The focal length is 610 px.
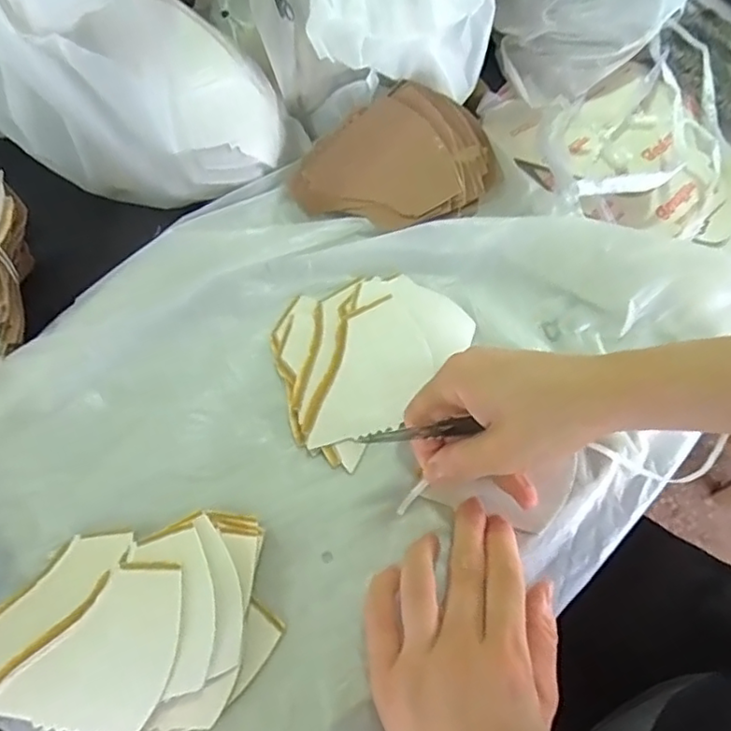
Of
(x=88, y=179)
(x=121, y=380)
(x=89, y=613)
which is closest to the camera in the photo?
(x=89, y=613)

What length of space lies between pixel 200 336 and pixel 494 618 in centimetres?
23.4

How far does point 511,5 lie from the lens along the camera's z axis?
45.6 cm

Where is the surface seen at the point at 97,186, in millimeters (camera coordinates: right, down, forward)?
(-195, -130, 448)

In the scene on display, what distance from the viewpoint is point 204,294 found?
0.394m

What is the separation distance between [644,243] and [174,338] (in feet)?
0.982

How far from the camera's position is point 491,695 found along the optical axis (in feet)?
0.902

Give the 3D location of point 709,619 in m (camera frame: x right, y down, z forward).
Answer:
(0.249, 0.183, 0.444)

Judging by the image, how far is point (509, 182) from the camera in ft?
1.397

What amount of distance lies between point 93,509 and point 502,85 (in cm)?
42.4

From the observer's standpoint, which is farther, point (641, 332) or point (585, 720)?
point (585, 720)

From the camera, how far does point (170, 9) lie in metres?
0.373

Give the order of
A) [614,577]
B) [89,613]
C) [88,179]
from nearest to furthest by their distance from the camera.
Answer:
[89,613] → [88,179] → [614,577]

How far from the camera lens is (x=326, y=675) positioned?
1.010ft

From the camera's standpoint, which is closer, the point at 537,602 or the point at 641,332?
the point at 537,602

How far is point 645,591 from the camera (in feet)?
1.580

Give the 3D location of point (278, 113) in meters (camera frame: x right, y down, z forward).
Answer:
(-0.060, -0.172, 0.419)

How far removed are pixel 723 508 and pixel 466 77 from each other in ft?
3.155

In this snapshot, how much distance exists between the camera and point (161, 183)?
0.411 metres

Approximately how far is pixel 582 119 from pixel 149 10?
30.4cm

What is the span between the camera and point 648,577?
0.485 m

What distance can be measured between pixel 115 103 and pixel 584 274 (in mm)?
305

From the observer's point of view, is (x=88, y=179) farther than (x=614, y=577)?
No
